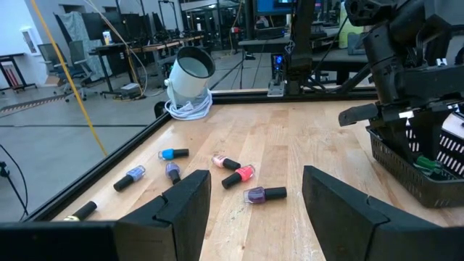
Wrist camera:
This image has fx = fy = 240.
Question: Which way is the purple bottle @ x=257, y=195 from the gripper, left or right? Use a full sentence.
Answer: To center on the purple bottle @ x=257, y=195, the arm must translate right.

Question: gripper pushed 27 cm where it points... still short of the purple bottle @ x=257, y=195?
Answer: No.

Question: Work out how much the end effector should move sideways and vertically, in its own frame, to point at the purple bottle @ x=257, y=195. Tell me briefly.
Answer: It's 2.3 cm to the right and 14.6 cm down.

